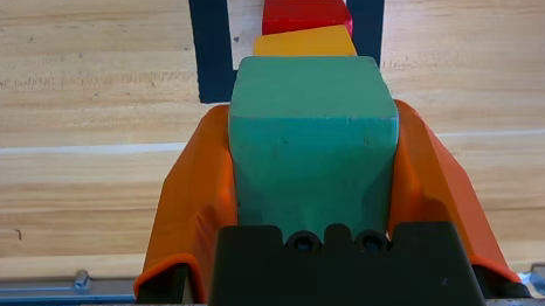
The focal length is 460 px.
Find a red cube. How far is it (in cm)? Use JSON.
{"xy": [285, 13], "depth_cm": 21.5}
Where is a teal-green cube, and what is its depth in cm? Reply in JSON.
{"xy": [315, 119], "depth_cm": 11.1}
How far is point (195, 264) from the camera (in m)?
0.09
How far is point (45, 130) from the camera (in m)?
0.28
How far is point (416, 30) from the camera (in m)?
0.25
